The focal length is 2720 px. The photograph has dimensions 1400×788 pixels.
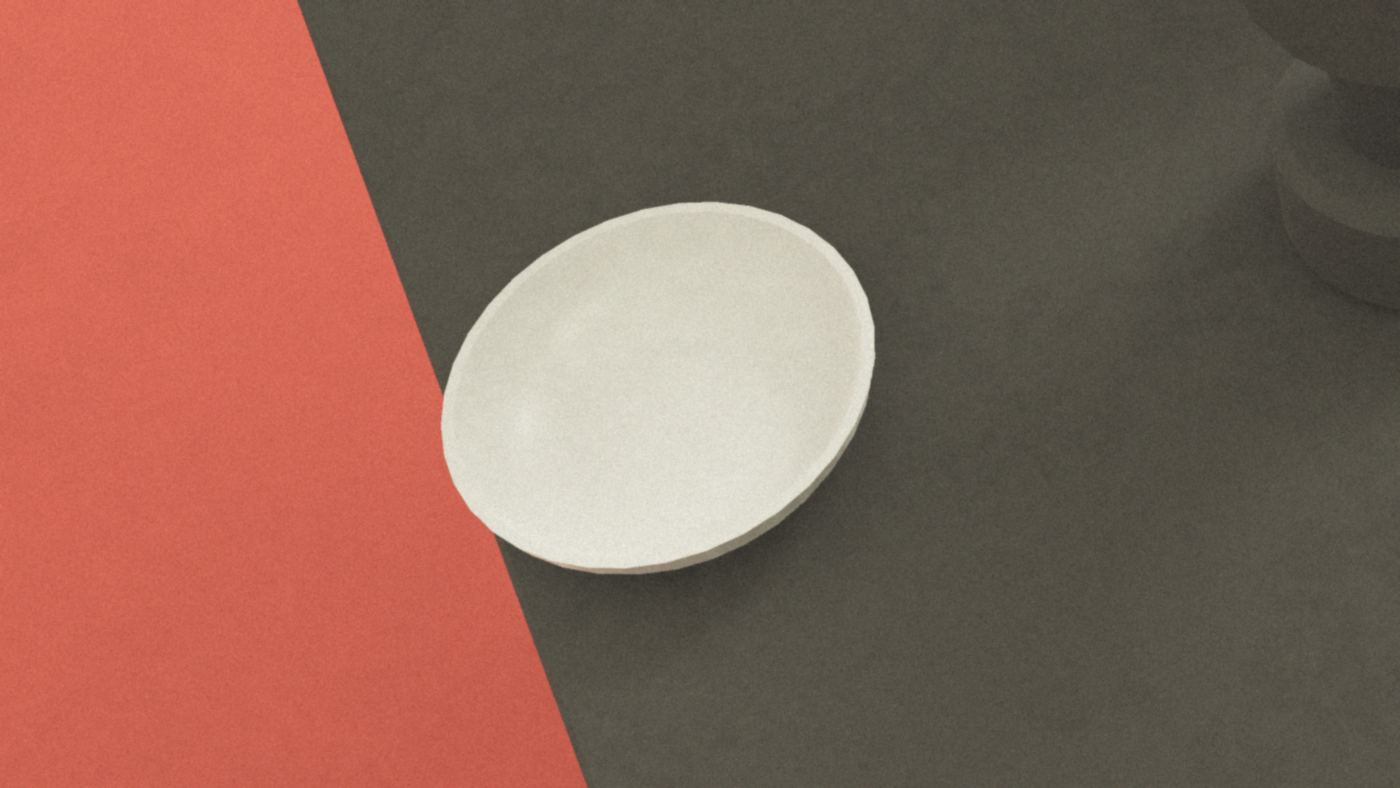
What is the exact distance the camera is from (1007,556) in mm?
631

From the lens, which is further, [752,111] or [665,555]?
[752,111]

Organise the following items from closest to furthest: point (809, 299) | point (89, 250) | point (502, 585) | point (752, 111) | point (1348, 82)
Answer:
point (1348, 82) → point (809, 299) → point (752, 111) → point (502, 585) → point (89, 250)

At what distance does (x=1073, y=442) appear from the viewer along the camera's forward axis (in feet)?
2.116

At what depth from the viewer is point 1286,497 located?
61.9cm

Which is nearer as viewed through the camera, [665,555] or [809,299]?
[665,555]

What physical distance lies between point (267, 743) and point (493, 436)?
3.205 feet

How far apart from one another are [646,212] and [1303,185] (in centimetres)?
16.6

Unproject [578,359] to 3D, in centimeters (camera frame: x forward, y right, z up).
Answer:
(69.5, -3.1, 0.9)

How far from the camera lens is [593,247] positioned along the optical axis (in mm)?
694

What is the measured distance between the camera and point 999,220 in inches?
27.25

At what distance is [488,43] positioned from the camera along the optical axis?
0.786 metres

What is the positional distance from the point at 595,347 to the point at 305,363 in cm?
111.6

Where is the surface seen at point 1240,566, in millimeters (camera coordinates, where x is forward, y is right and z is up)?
(612, 122, -39)

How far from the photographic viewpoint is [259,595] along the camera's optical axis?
5.517 feet

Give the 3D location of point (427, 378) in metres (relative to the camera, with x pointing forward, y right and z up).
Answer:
(1.749, -0.175, 0.010)

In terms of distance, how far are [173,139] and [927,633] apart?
1.419m

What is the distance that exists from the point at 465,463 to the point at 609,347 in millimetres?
55

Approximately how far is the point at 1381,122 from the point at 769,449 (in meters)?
0.164

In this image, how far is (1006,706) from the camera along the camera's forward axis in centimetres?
60.8

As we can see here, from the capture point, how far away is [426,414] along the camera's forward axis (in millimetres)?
1731

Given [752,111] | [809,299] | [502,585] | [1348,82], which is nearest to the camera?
[1348,82]

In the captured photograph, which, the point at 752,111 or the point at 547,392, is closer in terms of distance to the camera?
the point at 547,392
